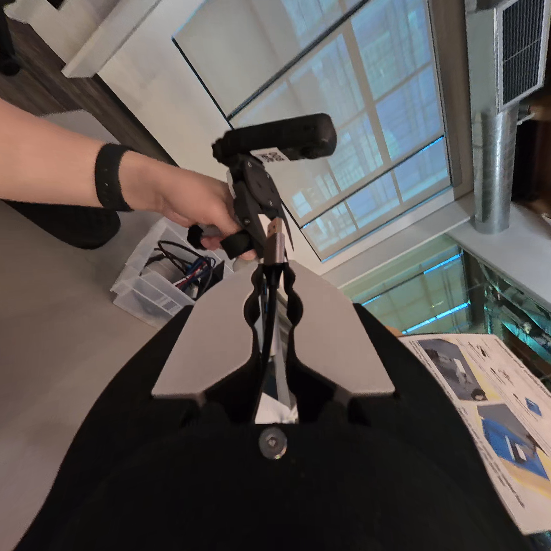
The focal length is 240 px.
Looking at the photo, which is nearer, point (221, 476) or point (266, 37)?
point (221, 476)

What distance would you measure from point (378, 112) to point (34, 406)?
3.35m

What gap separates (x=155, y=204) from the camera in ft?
0.82

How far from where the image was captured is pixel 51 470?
0.21 m

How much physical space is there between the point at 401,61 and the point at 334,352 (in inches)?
132.94

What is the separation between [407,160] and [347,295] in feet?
6.50

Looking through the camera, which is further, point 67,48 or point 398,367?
point 67,48

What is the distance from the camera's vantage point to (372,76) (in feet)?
7.92

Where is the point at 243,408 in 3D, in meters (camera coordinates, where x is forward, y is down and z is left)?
(0.277, 0.157, 0.037)

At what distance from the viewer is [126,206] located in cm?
25.1

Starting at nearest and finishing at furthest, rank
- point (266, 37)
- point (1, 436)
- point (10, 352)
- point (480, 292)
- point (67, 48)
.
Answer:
point (1, 436) < point (10, 352) < point (67, 48) < point (266, 37) < point (480, 292)

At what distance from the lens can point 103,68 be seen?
6.778ft

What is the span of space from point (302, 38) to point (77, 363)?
2.99 metres

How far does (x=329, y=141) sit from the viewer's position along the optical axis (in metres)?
0.21

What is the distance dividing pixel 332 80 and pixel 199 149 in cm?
152.1

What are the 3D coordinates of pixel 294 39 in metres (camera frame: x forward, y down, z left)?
(2.173, -2.136, -0.169)

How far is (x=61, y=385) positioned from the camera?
251mm

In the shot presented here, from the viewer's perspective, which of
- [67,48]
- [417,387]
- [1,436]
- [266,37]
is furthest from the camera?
[266,37]

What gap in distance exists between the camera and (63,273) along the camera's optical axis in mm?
312

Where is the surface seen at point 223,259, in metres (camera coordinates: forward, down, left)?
(0.552, -0.038, 0.122)

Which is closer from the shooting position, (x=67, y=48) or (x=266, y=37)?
(x=67, y=48)

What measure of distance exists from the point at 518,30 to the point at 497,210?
162.4cm
